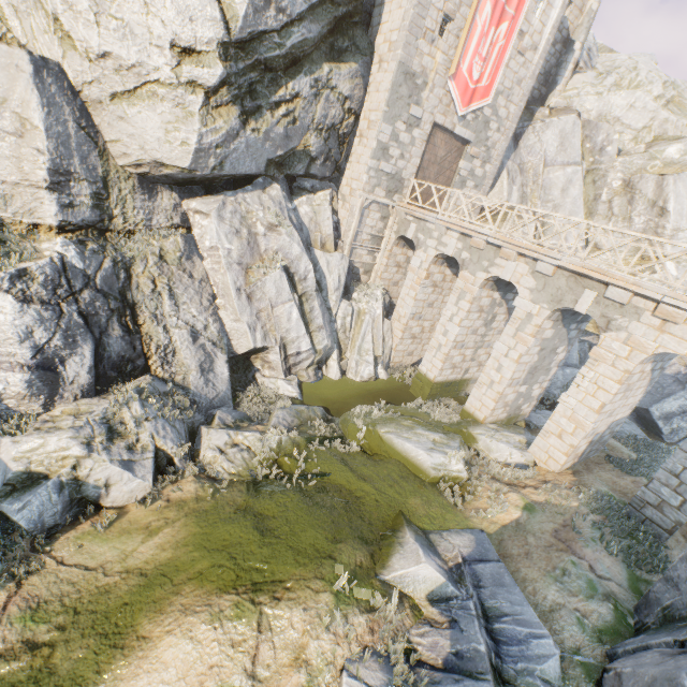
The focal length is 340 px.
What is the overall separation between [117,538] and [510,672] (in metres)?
8.54

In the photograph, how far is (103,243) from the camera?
36.0ft

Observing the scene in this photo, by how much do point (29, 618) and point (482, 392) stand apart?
565 inches

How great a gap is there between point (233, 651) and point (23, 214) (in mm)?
11833

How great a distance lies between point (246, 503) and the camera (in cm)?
882

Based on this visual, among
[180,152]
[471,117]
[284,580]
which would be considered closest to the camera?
[284,580]

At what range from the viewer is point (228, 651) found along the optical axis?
6.02 m

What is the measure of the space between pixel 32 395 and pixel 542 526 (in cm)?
1402

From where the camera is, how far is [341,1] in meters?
13.9

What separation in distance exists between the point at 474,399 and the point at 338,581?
32.2 ft

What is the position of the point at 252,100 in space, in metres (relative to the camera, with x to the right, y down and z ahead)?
(-3.36, -9.00, 12.71)

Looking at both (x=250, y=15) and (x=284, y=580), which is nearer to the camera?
(x=284, y=580)

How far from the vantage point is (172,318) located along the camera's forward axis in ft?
40.1

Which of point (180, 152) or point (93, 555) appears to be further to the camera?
point (180, 152)

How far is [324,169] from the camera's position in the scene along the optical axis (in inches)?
656

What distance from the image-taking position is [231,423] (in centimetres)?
1208

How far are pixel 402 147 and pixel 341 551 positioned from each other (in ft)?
55.9

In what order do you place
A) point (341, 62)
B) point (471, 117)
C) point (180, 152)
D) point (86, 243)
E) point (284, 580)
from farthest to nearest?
1. point (471, 117)
2. point (341, 62)
3. point (180, 152)
4. point (86, 243)
5. point (284, 580)

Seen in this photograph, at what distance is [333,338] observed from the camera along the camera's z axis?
1662cm

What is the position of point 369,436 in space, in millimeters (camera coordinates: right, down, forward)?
(916, 3233, 11961)

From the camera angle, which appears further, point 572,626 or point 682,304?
point 682,304

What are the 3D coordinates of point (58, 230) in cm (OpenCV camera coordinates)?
(-825, -328, 994)

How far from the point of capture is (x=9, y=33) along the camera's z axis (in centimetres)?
1052
